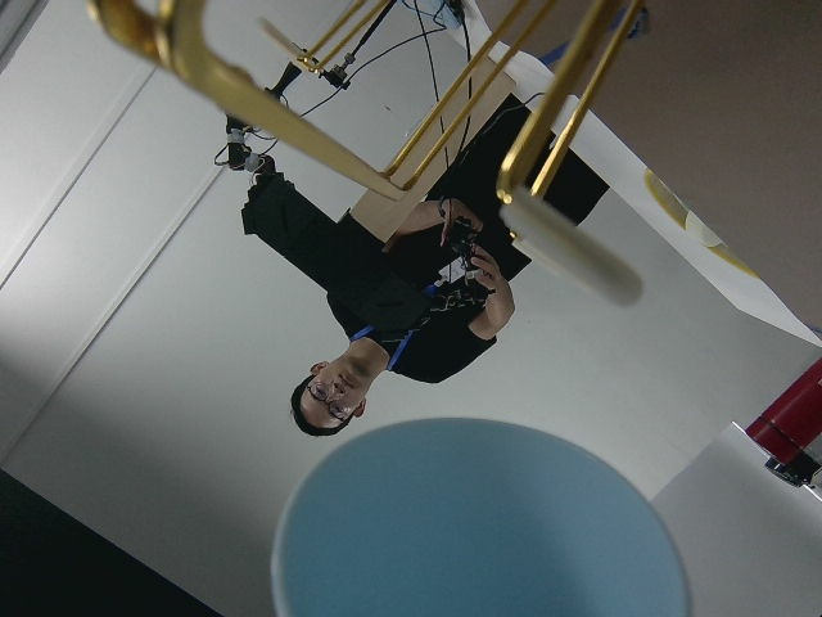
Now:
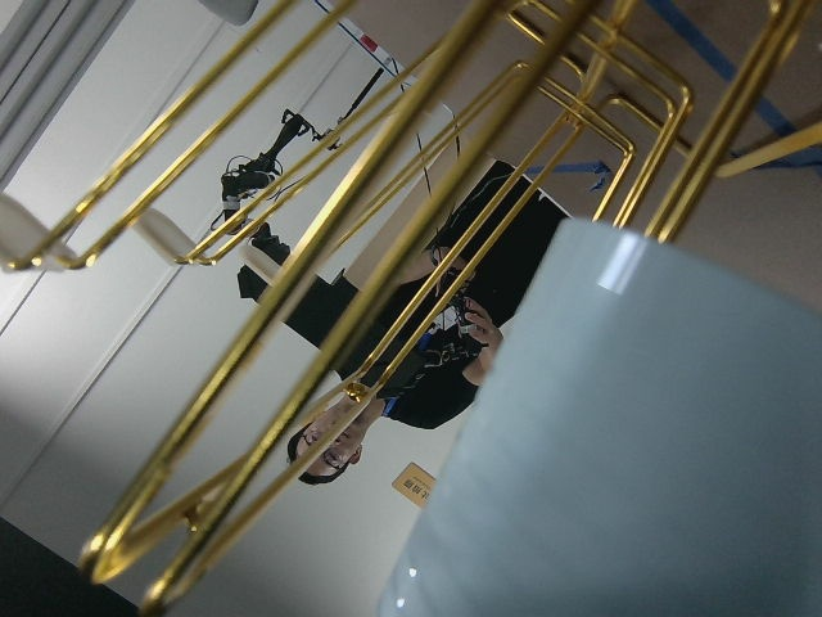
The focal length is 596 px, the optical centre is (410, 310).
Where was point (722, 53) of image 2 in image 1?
out of view
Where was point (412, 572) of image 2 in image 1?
moved
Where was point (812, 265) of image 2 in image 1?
out of view
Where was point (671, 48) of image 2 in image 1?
out of view
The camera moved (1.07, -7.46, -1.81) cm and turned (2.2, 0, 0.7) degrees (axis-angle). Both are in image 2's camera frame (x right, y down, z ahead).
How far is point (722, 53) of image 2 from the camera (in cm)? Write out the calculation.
In image 1: out of view, so can't triangulate
Depth by eye ≈ 18.6 cm
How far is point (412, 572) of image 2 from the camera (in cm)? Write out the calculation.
In image 1: it moved, so can't triangulate
Depth by eye ≈ 10.0 cm
